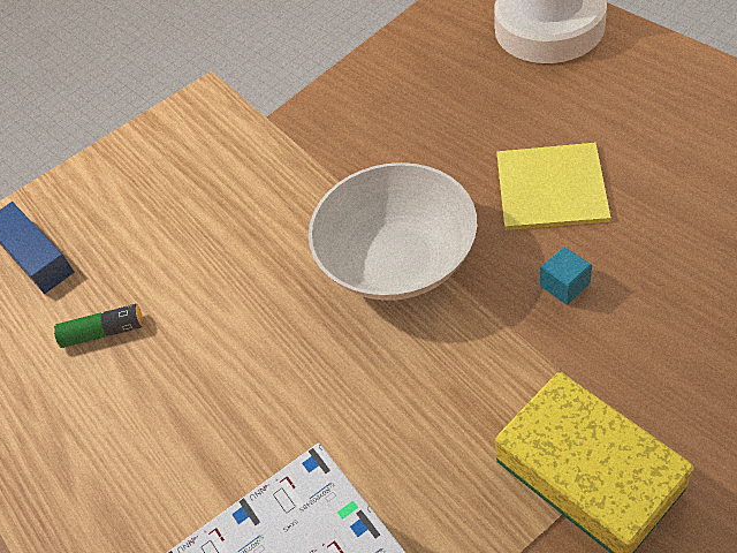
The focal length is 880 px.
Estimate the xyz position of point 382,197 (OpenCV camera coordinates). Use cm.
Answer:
(1.3, -6.9, 76.9)

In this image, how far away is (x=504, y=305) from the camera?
0.713 metres

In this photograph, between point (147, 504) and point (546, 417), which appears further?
point (147, 504)

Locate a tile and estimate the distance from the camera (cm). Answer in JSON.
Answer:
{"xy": [552, 187], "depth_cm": 77.2}

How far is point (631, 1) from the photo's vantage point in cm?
210.8

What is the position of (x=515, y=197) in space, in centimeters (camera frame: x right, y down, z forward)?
(12.8, -6.9, 77.1)

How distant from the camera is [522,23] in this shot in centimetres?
86.0

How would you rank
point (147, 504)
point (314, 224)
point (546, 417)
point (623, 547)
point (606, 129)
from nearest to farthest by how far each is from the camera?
1. point (623, 547)
2. point (546, 417)
3. point (147, 504)
4. point (314, 224)
5. point (606, 129)

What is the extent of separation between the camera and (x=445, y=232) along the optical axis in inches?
29.48

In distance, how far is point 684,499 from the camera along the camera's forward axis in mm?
601

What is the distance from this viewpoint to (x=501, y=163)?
0.797 m

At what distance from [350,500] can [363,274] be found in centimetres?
24.6

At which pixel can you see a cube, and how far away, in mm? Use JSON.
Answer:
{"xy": [565, 275], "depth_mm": 688}

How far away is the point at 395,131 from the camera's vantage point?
2.777 ft

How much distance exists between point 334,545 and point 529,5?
0.560 meters

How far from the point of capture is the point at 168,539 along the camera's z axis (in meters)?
0.632

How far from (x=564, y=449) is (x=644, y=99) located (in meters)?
0.386

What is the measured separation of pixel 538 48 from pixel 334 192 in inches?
10.48

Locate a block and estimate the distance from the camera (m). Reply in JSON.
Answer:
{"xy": [29, 247], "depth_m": 0.782}

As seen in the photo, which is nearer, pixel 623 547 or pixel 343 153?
pixel 623 547

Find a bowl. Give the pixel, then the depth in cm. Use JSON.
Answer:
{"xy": [393, 230], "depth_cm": 76.7}
